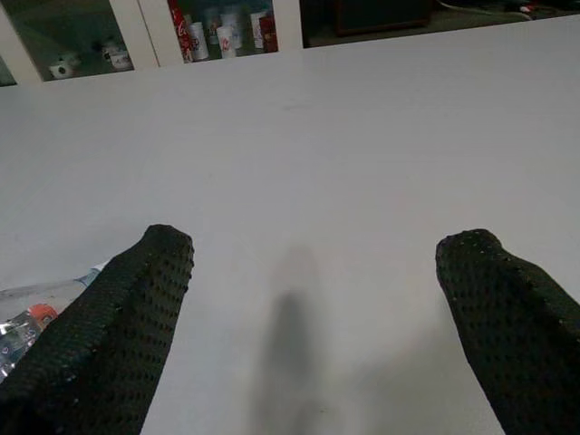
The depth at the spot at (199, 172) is 263 mm.
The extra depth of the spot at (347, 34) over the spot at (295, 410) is 745 mm.
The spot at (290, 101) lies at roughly 348 mm from the camera.
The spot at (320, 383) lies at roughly 136 mm from the camera.
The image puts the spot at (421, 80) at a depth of 351 mm.
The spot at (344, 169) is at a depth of 245 mm.
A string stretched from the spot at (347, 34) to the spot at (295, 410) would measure 905 mm.
